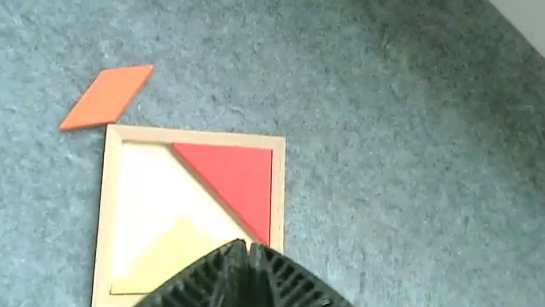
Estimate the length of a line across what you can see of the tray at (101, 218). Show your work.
Actual size ≈ 12.2 cm
Edge pixels: (99, 217), (283, 230)
Apparent size = √((283 − 99)² + (230 − 217)²) = 184 px
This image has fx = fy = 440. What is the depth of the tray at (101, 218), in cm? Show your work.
Depth = focal length × actual size ÷ apparent size = 440 × 12.2 ÷ 184 = 29.2 cm
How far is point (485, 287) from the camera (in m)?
0.338
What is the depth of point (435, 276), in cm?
33.2
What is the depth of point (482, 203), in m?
0.350
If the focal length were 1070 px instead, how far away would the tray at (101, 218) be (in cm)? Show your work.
Depth = focal length × actual size ÷ apparent size = 1070 × 12.2 ÷ 184 = 70.9 cm
